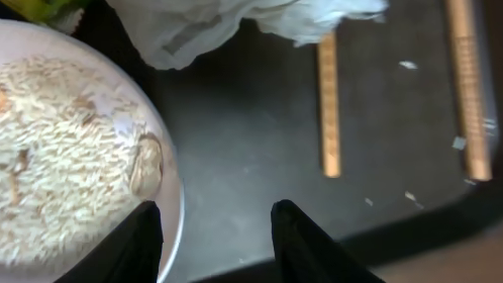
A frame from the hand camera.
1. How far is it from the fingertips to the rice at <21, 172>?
The rice at <21, 172> is 92mm away.
